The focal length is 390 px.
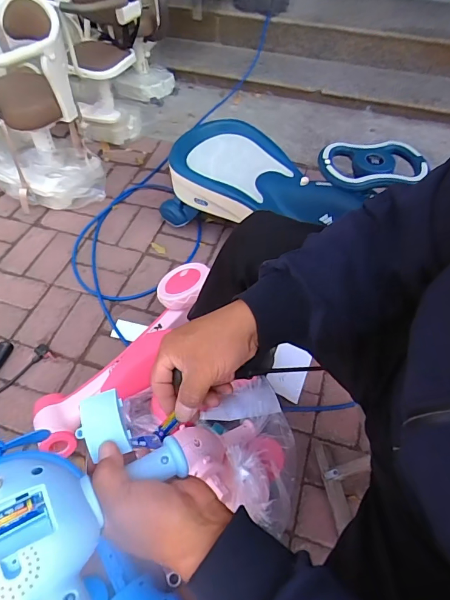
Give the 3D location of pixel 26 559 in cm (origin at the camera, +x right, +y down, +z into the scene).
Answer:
(-13.6, 17.8, 26.8)

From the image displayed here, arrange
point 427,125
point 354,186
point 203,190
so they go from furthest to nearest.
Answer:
point 427,125 → point 203,190 → point 354,186

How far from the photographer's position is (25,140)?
145.8 cm

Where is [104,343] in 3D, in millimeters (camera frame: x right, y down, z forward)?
(-316, 115, 1029)

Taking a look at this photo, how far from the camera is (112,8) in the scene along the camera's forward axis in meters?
1.251

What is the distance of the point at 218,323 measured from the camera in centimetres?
39.1

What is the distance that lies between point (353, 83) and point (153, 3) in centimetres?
91.5

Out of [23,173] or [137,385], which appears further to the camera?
[23,173]

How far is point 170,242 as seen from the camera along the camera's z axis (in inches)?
48.96

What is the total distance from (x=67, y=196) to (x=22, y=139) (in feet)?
1.336

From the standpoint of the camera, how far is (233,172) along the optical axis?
3.658ft

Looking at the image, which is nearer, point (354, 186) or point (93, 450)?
point (93, 450)

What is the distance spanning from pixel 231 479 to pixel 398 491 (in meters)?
0.333

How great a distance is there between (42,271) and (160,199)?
463mm

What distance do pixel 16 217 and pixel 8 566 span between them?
4.069 feet

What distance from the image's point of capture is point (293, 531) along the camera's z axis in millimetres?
769

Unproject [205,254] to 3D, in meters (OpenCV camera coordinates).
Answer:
(-0.060, -0.141, 1.221)

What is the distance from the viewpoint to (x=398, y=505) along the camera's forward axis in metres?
0.445

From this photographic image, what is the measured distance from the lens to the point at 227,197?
3.471ft

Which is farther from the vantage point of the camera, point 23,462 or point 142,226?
point 142,226

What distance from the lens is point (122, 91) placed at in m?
1.665

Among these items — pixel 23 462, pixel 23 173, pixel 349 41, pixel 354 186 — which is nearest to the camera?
pixel 23 462
